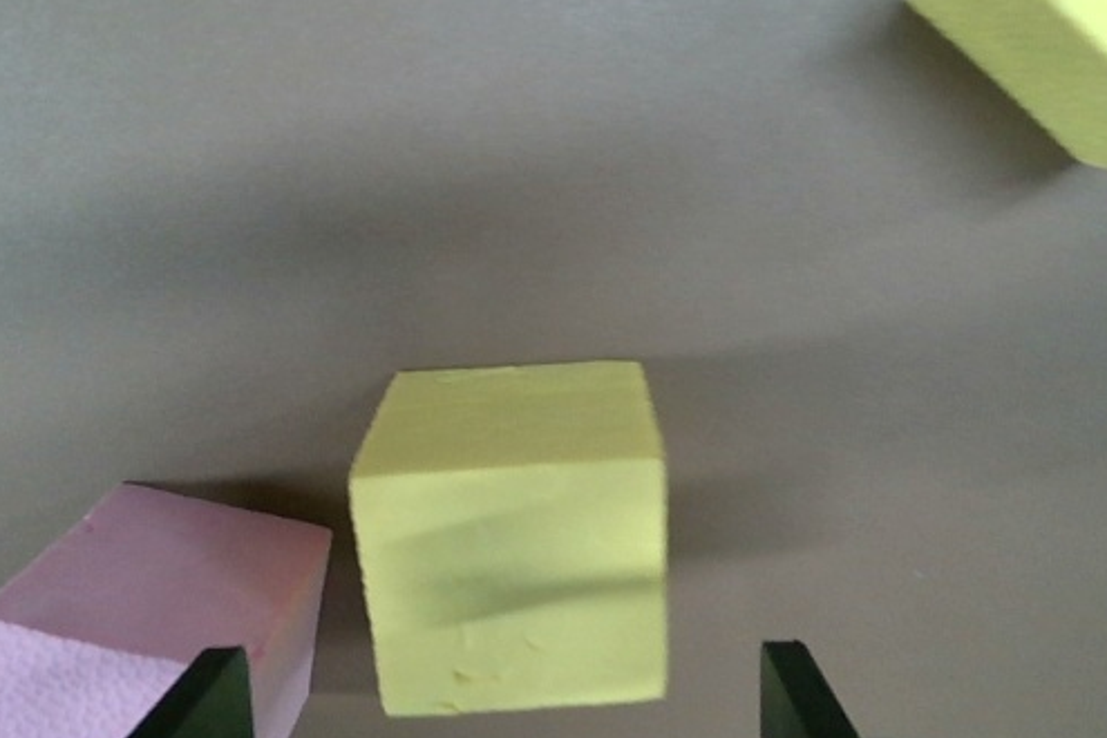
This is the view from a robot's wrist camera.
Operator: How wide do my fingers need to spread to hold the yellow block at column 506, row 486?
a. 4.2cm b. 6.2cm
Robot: b
